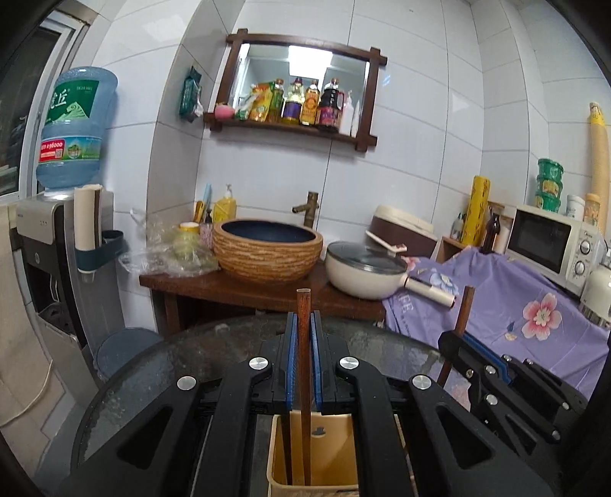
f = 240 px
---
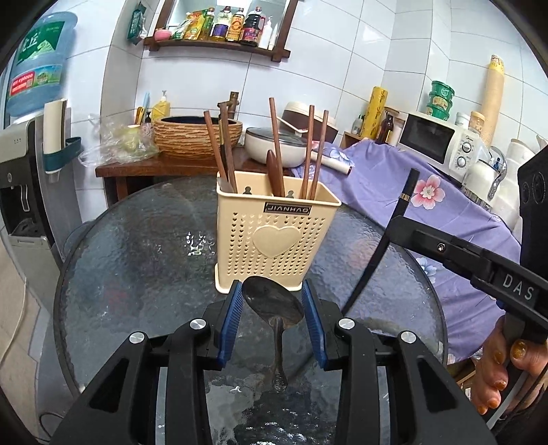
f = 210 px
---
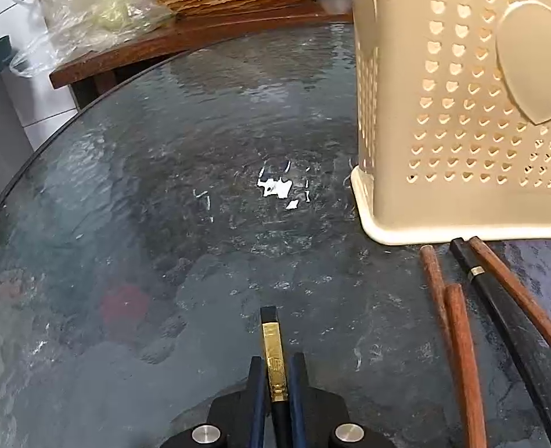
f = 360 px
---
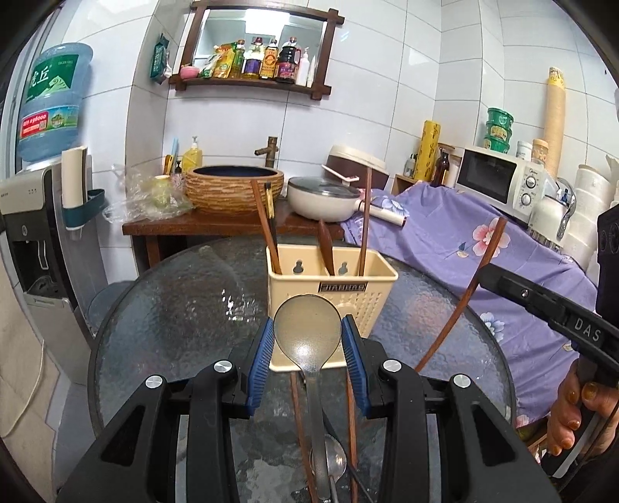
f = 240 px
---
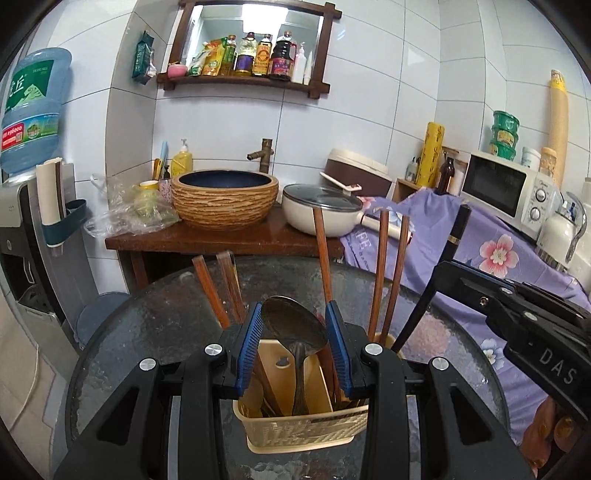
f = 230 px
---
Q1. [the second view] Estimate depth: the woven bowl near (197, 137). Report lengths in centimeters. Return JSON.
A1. {"answer_cm": 65.1}

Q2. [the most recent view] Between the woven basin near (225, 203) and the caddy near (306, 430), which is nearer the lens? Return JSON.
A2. {"answer": "caddy"}

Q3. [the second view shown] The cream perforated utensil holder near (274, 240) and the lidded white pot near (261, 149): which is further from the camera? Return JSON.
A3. {"answer": "lidded white pot"}

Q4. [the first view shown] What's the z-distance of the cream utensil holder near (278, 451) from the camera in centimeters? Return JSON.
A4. {"answer_cm": 13.4}

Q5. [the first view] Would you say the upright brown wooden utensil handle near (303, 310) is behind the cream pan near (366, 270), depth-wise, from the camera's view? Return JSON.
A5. {"answer": false}

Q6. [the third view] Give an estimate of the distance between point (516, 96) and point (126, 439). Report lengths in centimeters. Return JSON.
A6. {"answer_cm": 19.6}

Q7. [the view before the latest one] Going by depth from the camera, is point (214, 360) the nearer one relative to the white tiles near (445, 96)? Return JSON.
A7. {"answer": true}

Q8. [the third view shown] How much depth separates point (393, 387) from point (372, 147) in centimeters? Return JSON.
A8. {"answer_cm": 3.0}

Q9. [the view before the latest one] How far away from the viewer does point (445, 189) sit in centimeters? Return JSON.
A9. {"answer_cm": 94.8}

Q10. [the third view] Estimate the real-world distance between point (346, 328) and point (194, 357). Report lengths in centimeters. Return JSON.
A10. {"answer_cm": 6.3}

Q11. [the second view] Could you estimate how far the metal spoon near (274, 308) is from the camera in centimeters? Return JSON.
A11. {"answer_cm": 11.0}

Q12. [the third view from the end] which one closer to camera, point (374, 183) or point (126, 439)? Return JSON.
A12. {"answer": "point (126, 439)"}

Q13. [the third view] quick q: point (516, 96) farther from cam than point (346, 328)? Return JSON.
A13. {"answer": false}

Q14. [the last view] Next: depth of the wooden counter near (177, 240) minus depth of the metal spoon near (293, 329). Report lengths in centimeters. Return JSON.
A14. {"answer_cm": 48.1}

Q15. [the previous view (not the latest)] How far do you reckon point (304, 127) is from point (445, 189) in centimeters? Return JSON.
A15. {"answer_cm": 74.4}

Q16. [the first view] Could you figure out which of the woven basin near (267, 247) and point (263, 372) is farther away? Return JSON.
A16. {"answer": "woven basin near (267, 247)"}

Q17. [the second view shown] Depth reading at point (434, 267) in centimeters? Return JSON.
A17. {"answer_cm": 57.7}

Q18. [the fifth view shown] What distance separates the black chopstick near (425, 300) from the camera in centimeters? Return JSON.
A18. {"answer_cm": 12.4}

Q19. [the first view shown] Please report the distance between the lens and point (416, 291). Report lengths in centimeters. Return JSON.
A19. {"answer_cm": 67.6}

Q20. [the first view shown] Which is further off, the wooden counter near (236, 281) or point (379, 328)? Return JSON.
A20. {"answer": "wooden counter near (236, 281)"}

